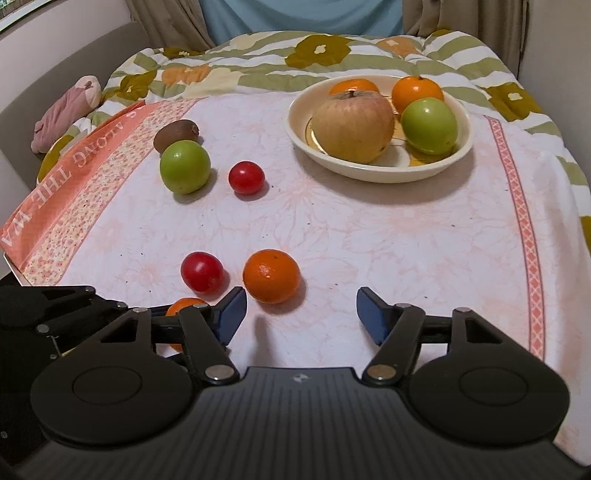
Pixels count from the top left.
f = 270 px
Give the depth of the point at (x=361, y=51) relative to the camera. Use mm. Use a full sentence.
The distance between the lens and the point at (x=361, y=51) is 754 millimeters.
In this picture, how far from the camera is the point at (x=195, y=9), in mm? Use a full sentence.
Looking through the camera, the point at (x=195, y=9) is about 1139 millimeters away.
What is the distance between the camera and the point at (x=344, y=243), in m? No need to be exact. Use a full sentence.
Seen from the camera, the point at (x=344, y=243) lies at a depth of 0.21 meters.
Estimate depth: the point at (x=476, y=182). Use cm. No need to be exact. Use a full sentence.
The point at (x=476, y=182) appears at a camera distance of 22 centimeters.
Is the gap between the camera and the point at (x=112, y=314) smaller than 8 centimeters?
nope
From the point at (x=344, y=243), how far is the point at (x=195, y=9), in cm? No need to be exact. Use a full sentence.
The segment joining the point at (x=344, y=243) and the point at (x=195, y=9) has a length of 170 centimeters.
